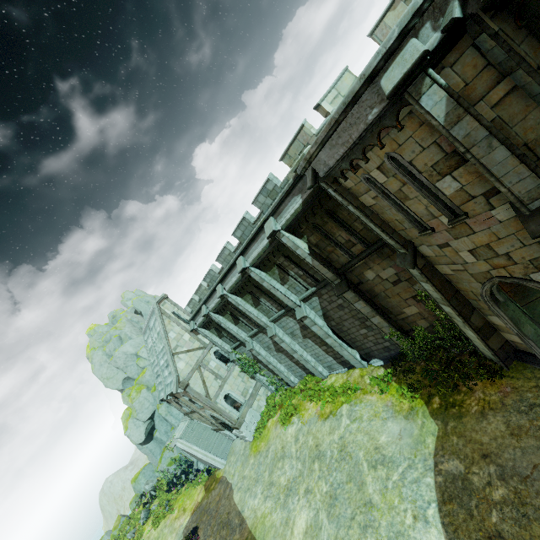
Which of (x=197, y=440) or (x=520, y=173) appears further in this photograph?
(x=197, y=440)

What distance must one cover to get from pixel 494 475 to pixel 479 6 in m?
11.6

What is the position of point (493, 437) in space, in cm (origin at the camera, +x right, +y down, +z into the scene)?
(723, 543, 875)

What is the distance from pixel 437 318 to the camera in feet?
40.3

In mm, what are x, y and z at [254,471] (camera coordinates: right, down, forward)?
(-1102, 14208, 19062)

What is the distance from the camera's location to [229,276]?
57.1 feet

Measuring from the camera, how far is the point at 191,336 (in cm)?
2392

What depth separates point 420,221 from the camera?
7816 mm

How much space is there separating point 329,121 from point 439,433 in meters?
11.6

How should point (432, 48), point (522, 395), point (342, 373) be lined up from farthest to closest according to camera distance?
point (342, 373) > point (522, 395) > point (432, 48)

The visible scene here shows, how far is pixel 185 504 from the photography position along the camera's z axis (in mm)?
24719

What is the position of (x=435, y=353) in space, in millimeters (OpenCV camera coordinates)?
(7695, 3857, 12531)

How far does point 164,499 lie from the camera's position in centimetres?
2850

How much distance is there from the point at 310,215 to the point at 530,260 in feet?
24.5

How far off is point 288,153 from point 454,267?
32.0ft

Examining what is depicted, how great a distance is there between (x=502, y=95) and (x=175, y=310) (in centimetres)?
2428

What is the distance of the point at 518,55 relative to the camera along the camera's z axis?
15.4 ft

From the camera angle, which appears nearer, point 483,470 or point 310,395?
point 483,470

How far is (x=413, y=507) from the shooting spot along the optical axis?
9008mm

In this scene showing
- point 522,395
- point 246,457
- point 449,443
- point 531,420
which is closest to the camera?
point 531,420

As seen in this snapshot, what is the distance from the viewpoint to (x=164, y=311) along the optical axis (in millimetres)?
23828

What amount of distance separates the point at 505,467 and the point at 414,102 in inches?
410

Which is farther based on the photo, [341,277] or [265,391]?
[265,391]
